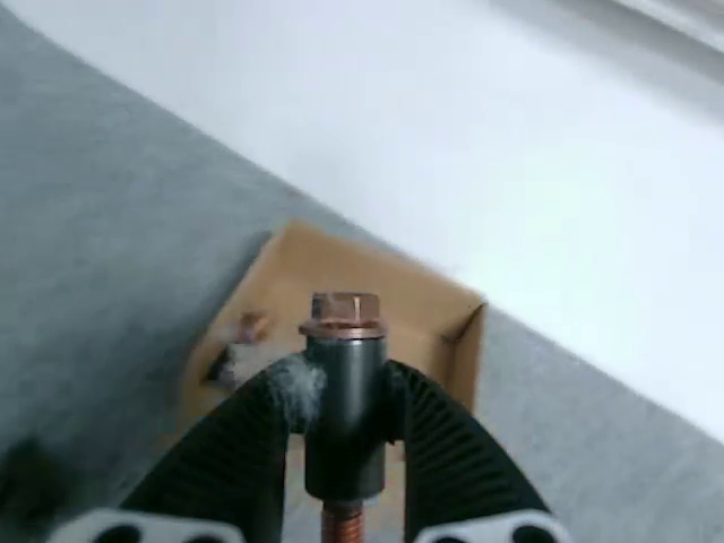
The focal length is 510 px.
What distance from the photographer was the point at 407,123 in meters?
0.400

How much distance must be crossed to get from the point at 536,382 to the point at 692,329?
0.119 meters

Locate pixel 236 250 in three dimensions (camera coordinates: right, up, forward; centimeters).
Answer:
(-10.7, 1.7, 39.7)

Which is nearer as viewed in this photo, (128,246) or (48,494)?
(48,494)

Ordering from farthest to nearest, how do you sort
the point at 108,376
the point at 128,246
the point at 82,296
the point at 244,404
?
the point at 128,246 → the point at 82,296 → the point at 108,376 → the point at 244,404

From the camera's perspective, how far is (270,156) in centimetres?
47.3

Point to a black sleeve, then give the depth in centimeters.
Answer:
(345, 406), 11.4 centimeters

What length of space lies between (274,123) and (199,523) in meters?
0.421

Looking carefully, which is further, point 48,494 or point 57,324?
point 57,324

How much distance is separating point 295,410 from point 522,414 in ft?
0.977

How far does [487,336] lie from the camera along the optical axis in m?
0.419

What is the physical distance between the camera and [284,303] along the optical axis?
372mm

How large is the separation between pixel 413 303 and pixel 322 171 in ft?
0.513

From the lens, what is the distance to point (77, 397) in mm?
277

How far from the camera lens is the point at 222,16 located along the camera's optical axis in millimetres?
429

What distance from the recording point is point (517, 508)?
0.272 feet

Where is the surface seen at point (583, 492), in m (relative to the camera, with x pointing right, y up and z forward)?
(0.138, -0.145, 0.338)

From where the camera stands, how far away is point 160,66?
0.480 meters
